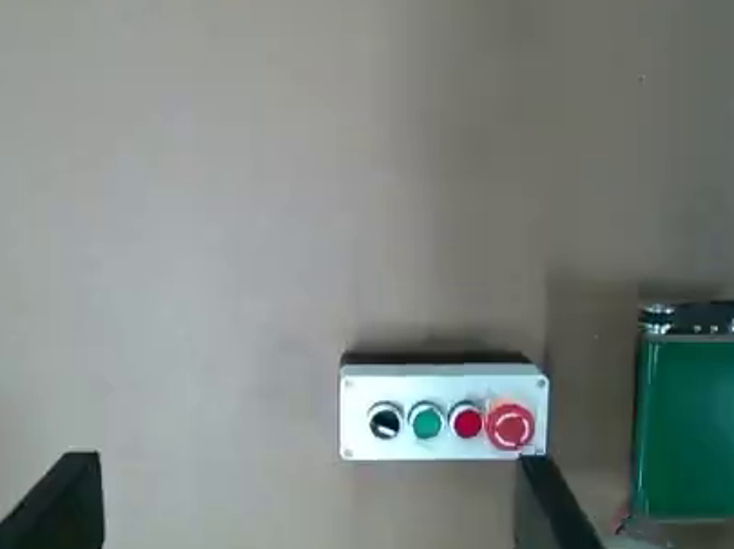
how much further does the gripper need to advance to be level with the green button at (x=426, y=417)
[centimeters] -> about 39.4 centimeters
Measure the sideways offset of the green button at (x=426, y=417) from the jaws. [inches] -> 2.5 inches to the right
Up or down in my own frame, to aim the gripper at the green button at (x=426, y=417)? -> down
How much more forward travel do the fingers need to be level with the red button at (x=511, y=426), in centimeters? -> about 38.8 centimeters
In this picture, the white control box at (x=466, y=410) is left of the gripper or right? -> right
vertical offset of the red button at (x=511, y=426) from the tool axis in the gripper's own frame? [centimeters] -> 14.9 centimeters down
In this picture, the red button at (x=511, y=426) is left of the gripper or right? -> right
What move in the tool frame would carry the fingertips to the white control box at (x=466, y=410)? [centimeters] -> 9.4 centimeters to the right, 13.8 centimeters down and 39.5 centimeters forward
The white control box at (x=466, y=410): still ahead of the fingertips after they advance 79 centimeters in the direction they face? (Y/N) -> N
